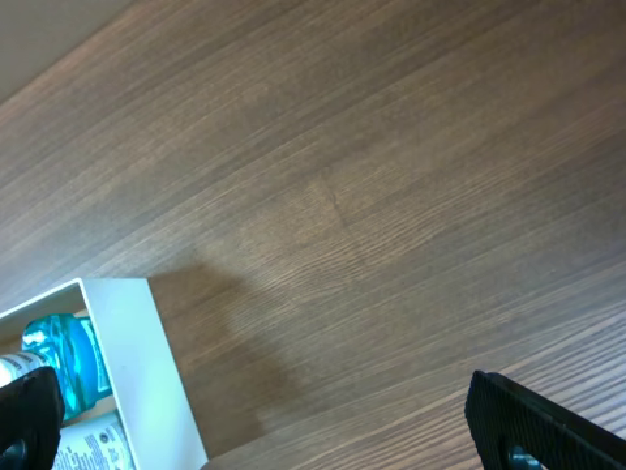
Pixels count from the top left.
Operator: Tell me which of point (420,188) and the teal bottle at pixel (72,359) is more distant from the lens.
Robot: point (420,188)
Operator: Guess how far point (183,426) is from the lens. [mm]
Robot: 373
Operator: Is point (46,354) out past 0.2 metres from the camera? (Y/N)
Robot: Y.
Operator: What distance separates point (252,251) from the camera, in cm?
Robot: 40.5
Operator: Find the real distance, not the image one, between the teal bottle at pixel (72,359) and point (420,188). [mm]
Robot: 314
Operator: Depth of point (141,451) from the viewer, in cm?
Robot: 30.4
